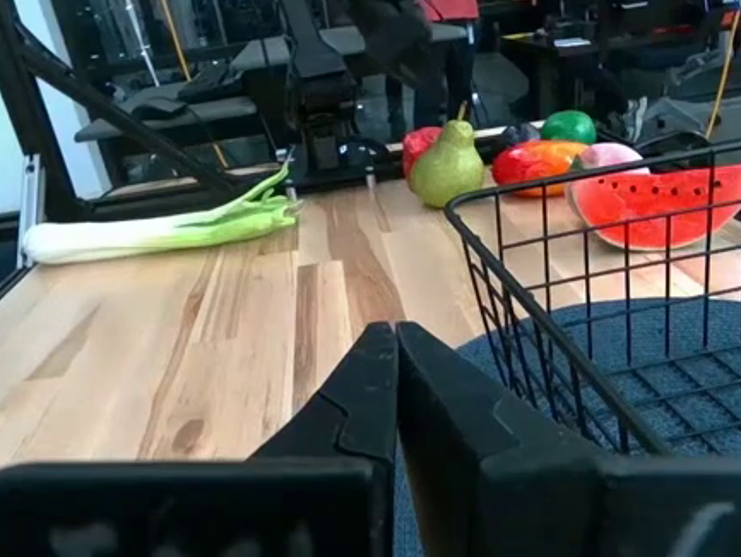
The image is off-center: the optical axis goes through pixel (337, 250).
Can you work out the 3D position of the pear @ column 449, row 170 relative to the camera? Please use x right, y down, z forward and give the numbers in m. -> (0.109, -0.084, 0.599)
